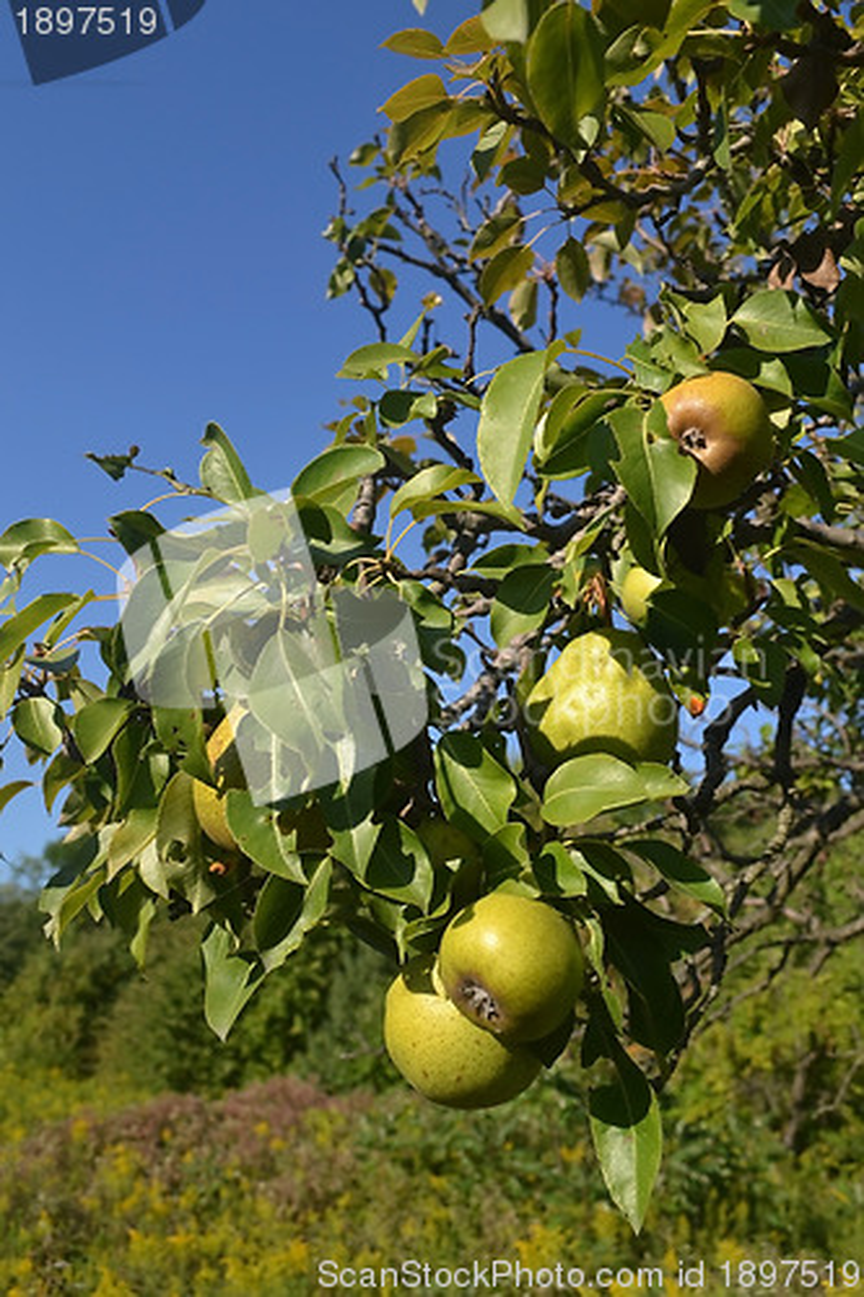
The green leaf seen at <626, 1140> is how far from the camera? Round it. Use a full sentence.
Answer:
The green leaf seen at <626, 1140> is at a depth of 67 cm.
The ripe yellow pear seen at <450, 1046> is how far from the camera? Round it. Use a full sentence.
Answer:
The ripe yellow pear seen at <450, 1046> is at a depth of 67 cm.
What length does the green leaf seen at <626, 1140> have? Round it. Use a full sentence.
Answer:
A ruler laid along the green leaf seen at <626, 1140> would read about 7 cm.
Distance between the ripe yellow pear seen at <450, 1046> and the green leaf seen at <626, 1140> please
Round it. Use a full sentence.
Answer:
distance from the ripe yellow pear seen at <450, 1046> to the green leaf seen at <626, 1140> is roughly 8 cm
